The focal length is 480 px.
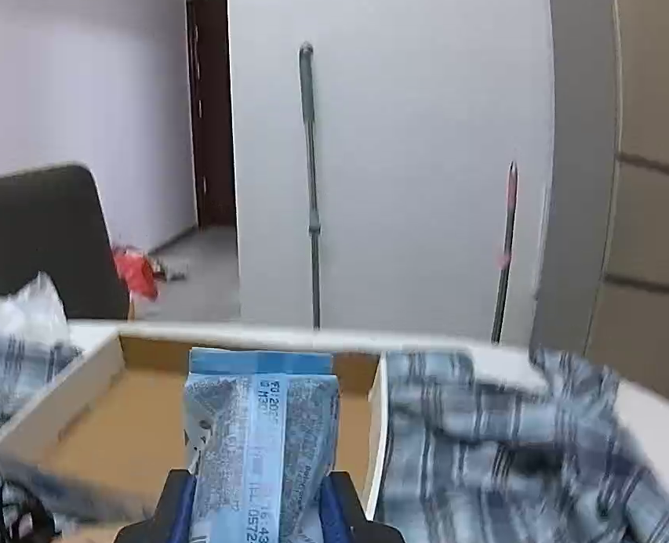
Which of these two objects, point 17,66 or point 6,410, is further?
point 17,66

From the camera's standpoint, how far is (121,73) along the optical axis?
2.846 metres

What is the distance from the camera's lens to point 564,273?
117.2 cm

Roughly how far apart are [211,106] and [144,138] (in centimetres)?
89.0

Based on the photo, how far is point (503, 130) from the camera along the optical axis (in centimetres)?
130.2

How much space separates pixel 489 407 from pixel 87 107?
288.6 centimetres

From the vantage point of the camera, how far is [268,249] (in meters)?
1.486

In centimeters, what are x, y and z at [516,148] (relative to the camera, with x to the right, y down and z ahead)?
(53.4, -37.1, 131.1)

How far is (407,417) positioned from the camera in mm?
368

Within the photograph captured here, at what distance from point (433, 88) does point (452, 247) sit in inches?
18.46

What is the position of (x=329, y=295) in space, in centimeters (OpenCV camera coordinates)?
(-1.7, 7.5, 150.4)

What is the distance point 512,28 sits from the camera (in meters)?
1.209

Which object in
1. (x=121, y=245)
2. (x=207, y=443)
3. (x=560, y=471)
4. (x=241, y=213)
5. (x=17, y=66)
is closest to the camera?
(x=207, y=443)

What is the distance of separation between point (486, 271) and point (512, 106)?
500mm

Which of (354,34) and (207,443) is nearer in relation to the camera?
(207,443)

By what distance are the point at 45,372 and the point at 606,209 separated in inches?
39.75

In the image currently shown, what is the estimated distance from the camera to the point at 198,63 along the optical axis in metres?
3.838

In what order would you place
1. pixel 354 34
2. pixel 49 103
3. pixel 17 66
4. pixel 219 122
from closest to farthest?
pixel 354 34 → pixel 17 66 → pixel 49 103 → pixel 219 122

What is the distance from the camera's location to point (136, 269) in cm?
236.7

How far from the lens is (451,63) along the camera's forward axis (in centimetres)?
126.8

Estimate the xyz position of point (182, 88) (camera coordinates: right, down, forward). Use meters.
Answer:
(-1.218, -1.615, 3.781)

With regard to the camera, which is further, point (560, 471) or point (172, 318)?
point (172, 318)

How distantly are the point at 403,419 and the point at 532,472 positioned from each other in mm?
112
